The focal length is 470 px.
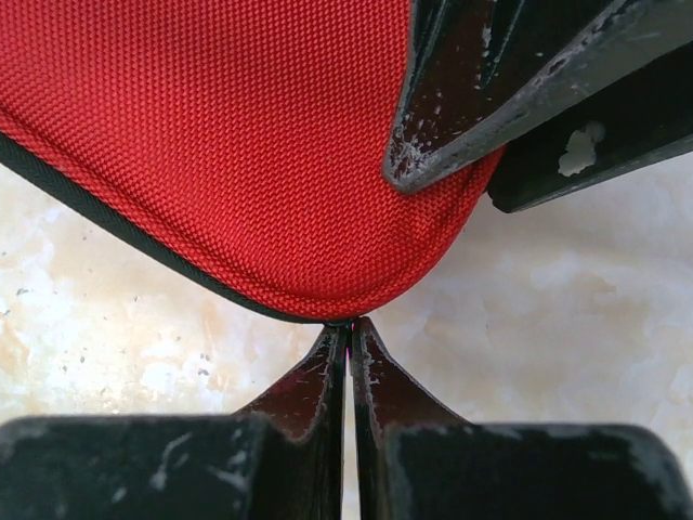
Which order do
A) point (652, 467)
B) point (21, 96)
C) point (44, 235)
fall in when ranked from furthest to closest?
point (44, 235), point (21, 96), point (652, 467)

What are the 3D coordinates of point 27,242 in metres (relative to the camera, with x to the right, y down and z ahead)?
(-0.143, -0.008, 0.214)

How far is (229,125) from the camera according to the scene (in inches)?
4.57

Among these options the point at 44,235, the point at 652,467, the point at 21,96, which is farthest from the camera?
the point at 44,235

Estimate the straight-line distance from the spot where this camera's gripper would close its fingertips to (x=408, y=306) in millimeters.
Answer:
73

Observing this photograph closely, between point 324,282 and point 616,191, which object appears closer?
point 324,282

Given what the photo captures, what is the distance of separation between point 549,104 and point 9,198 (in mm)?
231

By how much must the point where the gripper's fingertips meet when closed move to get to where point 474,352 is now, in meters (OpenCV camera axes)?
(0.058, 0.022, 0.068)

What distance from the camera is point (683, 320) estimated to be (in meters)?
0.218

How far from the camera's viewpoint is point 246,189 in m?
0.116

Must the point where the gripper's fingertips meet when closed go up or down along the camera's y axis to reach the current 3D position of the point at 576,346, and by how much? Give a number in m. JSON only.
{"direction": "down", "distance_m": 0.019}

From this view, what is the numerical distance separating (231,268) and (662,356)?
0.698 ft

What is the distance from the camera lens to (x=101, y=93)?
0.111 meters

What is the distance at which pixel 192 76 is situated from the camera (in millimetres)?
114

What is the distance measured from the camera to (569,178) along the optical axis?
0.376 ft

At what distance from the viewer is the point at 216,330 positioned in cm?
21.5

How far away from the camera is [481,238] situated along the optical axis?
21.7 cm

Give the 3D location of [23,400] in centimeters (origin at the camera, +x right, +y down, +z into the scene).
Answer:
(-14.6, 6.3, 21.4)

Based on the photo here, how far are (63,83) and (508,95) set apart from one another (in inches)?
3.90

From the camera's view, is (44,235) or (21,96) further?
(44,235)

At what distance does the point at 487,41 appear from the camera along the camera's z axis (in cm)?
8.4

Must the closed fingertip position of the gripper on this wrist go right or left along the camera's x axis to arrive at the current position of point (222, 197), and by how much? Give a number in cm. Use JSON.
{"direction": "left", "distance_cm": 3.2}

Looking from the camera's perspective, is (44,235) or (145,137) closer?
(145,137)

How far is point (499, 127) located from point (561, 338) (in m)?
0.164

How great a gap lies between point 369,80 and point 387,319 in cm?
12.1

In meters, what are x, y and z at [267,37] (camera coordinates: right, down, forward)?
(-0.019, -0.055, 0.117)

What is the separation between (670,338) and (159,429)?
0.252 meters
